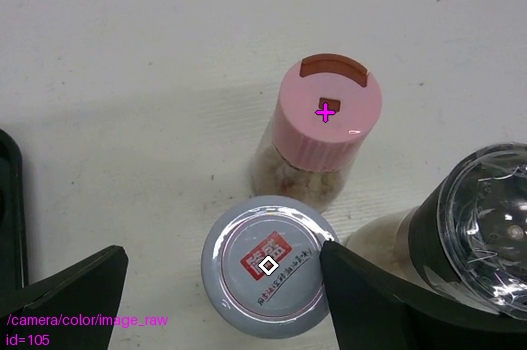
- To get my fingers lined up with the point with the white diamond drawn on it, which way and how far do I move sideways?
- Right: 19 millimeters
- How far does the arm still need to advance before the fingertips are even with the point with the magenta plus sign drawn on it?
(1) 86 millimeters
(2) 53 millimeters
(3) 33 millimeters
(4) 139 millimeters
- 2
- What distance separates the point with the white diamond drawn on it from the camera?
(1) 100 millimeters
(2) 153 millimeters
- 2
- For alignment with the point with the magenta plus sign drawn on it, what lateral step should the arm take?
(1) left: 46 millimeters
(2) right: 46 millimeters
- 2
